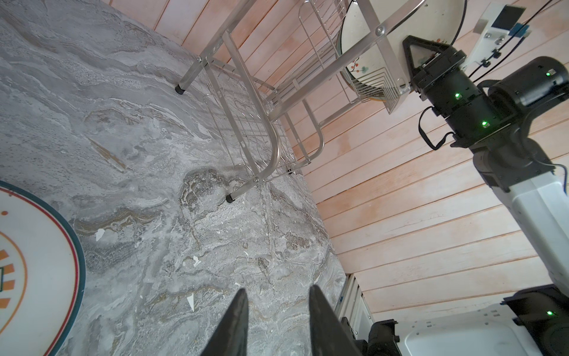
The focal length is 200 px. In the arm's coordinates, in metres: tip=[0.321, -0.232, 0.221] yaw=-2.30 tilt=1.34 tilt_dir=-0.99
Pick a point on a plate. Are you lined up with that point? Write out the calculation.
Plate: pixel (42, 261)
Going straight down, the gripper lands at: (114, 345)
Gap right in the image ≈ -0.084 m
Gap up in the image ≈ 0.047 m
Image right, in the arm's axes = (cos(yaw), sin(yaw)) = (cos(-2.30), sin(-2.30)) = (-0.666, -0.746)
Image up, in the arm's axes = (-sin(yaw), cos(yaw)) = (0.746, -0.666)
Move = gap right × image right + gap up × image up = -0.084 × (-0.666, -0.746) + 0.047 × (0.746, -0.666) = (0.091, 0.031) m
Target = tip + move = (0.321, -0.232) + (0.091, 0.031) = (0.412, -0.201) m
Length of the move = √(0.091² + 0.031²) = 0.096 m
Lined up (within 0.02 m)? 0.096 ≥ 0.02, so no
